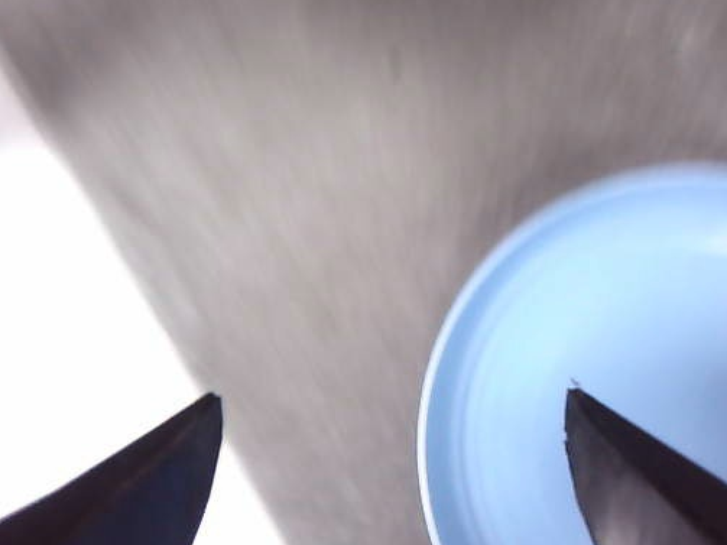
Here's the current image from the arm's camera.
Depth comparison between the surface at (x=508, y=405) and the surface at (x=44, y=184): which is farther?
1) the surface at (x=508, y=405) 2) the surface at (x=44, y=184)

2)

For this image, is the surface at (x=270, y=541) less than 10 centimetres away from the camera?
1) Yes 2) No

2)

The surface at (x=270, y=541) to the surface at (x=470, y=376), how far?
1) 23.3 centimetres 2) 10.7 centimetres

2)

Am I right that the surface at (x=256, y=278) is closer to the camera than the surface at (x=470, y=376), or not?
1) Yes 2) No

2)

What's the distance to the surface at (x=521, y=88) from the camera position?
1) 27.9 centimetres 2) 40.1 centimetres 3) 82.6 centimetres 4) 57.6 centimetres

1)

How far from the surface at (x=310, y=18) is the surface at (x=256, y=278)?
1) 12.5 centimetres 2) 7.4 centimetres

1)

